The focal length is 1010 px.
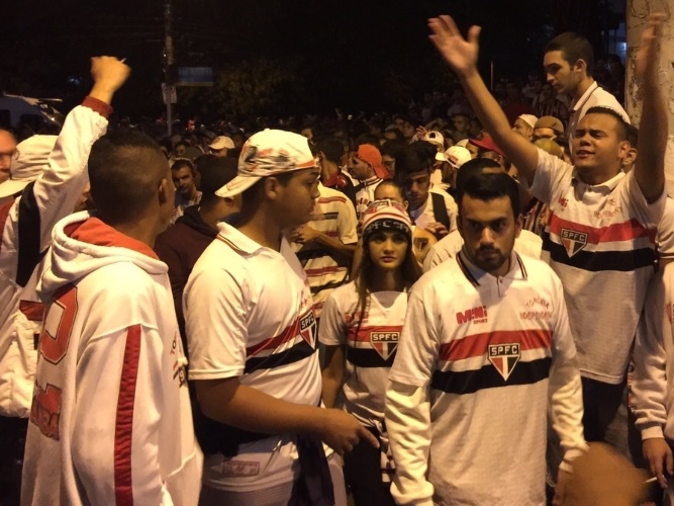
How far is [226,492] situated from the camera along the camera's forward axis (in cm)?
411

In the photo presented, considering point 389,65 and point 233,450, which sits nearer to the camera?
point 233,450

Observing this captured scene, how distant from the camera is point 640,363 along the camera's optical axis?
477 centimetres

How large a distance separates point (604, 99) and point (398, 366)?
2.46 m

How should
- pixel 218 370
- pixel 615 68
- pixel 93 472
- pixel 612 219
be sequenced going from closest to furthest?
1. pixel 93 472
2. pixel 218 370
3. pixel 612 219
4. pixel 615 68

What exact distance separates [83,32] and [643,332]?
1693 inches

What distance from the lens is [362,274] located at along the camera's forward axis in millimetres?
5468

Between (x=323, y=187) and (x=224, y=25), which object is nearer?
(x=323, y=187)

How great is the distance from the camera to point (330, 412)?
4036mm

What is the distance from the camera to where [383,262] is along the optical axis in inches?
213

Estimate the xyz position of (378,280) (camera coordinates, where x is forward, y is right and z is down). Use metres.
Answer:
(5.47, 0.22, 0.15)

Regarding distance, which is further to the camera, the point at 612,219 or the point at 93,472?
the point at 612,219

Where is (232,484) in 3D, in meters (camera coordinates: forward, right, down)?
(4.09, -0.42, 0.93)

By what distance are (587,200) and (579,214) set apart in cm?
8

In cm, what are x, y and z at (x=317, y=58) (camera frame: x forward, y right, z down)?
(3543, -67, -681)

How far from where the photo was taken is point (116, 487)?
9.96 feet

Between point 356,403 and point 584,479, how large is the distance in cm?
323

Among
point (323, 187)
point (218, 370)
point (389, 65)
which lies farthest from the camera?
point (389, 65)

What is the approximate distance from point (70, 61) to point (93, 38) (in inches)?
113

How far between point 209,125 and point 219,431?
105ft

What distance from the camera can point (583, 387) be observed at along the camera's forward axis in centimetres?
487

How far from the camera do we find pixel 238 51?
3774cm

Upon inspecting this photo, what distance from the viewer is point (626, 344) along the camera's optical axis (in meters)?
4.72
